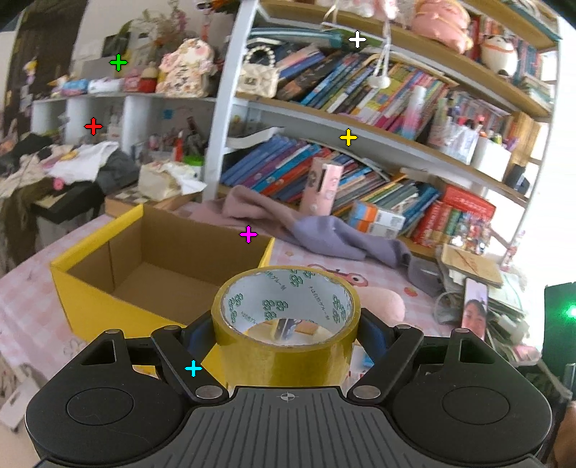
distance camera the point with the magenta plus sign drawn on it 40.0 centimetres
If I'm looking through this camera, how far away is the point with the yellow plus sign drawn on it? 81.3 centimetres
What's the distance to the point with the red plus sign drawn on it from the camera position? 92.1 centimetres
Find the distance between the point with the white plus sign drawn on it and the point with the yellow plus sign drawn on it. 34.8 centimetres
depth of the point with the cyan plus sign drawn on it 6.9 centimetres
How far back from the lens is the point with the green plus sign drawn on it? 79.0 centimetres
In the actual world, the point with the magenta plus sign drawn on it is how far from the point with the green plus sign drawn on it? 112.8 centimetres
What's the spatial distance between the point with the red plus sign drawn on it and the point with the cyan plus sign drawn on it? 138.0 centimetres
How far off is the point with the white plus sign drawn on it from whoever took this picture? 50.4 centimetres
